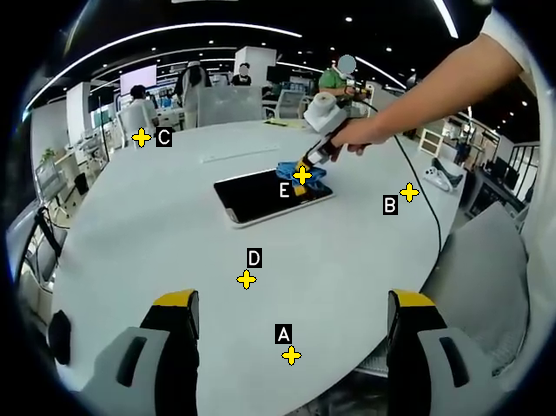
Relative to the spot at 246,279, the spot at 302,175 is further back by 0.210 metres.
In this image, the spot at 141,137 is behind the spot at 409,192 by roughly 1.044 metres.
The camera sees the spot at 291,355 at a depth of 0.152 metres.
